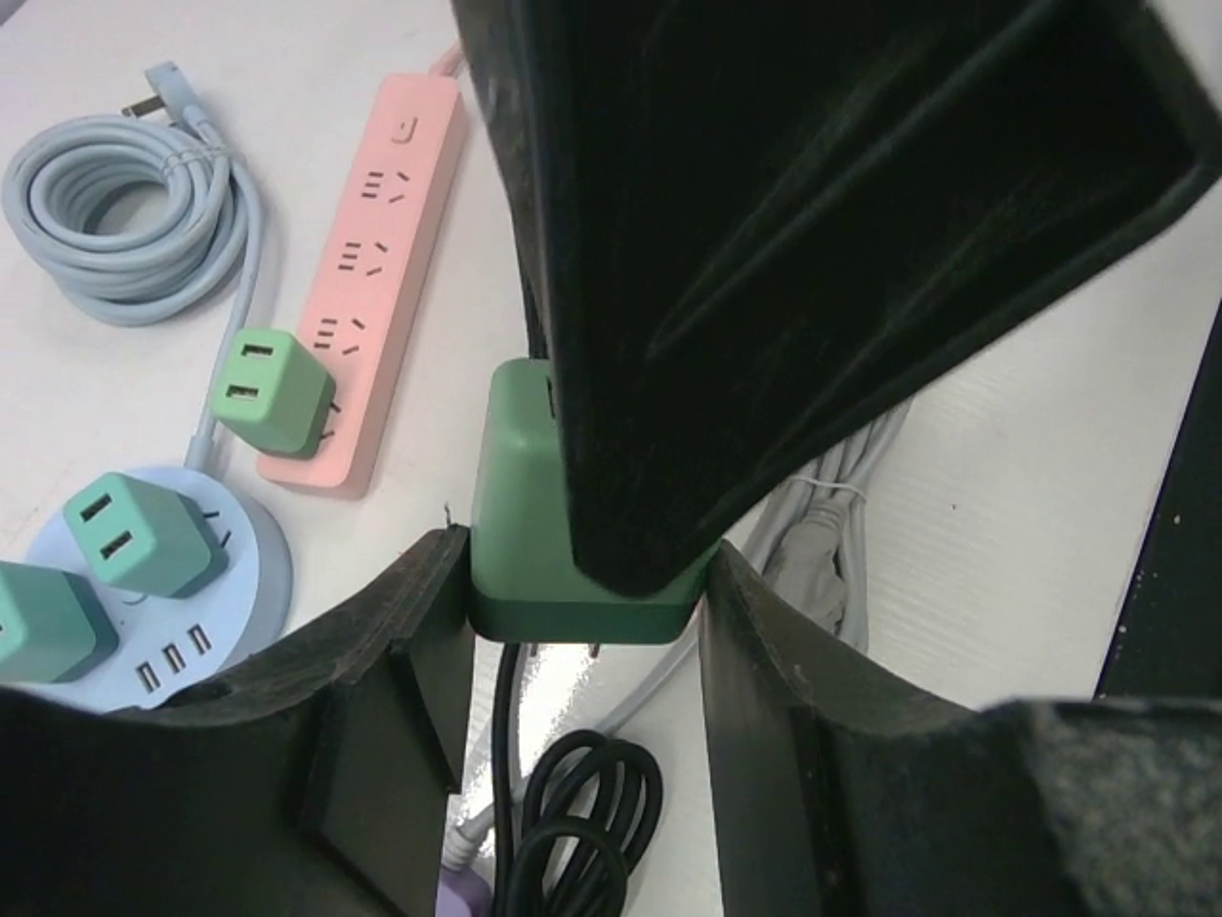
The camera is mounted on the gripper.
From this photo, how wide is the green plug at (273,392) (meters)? Approximately 0.045 m.
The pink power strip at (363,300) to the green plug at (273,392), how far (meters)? Approximately 0.080 m.
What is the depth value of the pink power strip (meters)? Approximately 0.348 m.
